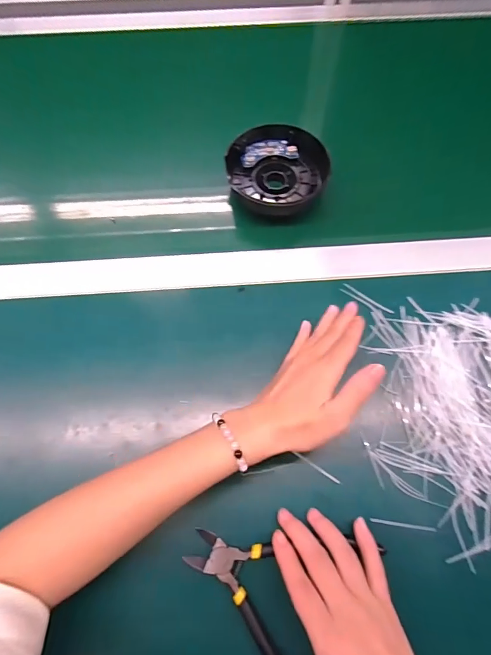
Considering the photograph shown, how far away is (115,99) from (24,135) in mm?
256

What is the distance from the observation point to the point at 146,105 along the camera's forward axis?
99.3cm

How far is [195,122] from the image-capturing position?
1043 millimetres

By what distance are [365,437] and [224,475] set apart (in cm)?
13.9

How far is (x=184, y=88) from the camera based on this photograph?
97.9 cm

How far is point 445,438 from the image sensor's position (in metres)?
0.321

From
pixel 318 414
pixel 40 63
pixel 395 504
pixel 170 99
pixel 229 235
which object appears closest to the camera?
pixel 318 414

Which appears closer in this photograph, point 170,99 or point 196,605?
point 196,605

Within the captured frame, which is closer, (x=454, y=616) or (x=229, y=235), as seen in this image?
(x=454, y=616)

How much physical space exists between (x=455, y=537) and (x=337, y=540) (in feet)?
0.341

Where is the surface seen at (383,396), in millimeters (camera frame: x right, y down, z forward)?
(128, 65, 334)

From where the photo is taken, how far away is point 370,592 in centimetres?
25.6

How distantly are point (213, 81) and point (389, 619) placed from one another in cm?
113.9

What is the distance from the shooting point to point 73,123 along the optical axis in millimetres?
961

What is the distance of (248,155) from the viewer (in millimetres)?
420

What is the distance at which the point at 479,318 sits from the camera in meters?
0.361

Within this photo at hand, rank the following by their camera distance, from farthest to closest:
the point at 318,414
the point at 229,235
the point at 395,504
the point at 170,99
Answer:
the point at 170,99, the point at 229,235, the point at 395,504, the point at 318,414

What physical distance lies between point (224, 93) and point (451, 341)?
3.128 ft

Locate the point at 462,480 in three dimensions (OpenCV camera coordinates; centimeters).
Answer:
(18.7, 13.2, 31.0)

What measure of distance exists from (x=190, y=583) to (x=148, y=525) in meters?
0.084

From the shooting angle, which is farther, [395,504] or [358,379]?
[395,504]

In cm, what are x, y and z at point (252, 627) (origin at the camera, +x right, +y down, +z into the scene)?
(0.5, 22.2, 26.6)

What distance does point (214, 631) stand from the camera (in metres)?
0.274
